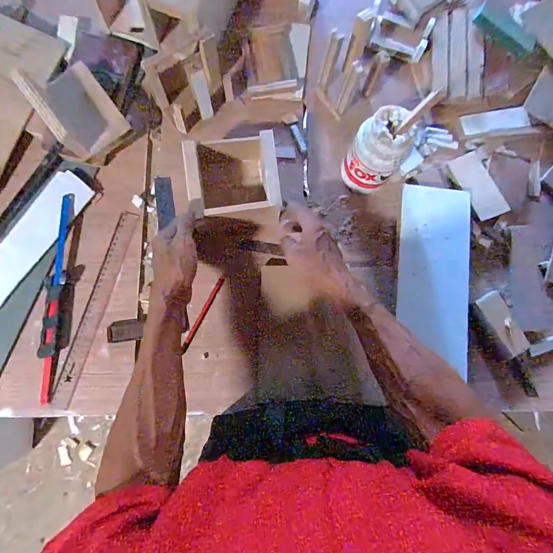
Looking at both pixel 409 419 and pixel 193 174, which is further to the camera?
pixel 193 174

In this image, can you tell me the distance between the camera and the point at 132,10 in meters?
0.53

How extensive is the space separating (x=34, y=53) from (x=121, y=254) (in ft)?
1.13

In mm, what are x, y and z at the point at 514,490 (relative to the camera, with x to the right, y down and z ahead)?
(177, 159, 255)

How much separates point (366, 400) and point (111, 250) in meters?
0.43

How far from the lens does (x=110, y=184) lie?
1.796 ft

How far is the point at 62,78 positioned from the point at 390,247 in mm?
559

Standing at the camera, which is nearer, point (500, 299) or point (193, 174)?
point (193, 174)

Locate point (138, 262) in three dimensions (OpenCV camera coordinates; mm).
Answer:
(-216, -21, 537)

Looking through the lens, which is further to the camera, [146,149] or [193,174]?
[146,149]

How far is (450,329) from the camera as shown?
19.88 inches

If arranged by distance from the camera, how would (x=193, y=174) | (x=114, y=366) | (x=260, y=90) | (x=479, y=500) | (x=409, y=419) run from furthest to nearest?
1. (x=260, y=90)
2. (x=114, y=366)
3. (x=193, y=174)
4. (x=409, y=419)
5. (x=479, y=500)

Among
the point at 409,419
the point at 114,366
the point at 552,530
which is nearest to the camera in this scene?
the point at 552,530

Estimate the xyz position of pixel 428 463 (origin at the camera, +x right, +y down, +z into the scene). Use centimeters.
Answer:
(13.8, 17.0, 31.1)

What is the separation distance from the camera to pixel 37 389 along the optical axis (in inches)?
19.73

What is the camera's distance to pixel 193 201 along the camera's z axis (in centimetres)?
46.8

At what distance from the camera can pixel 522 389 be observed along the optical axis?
0.53 m

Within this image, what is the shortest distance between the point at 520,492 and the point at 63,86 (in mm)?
705

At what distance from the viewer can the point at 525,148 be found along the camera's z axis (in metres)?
0.59

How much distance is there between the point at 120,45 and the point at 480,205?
0.64 meters

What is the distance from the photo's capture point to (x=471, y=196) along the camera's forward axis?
556mm

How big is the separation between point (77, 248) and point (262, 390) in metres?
0.35

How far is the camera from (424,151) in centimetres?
60.0
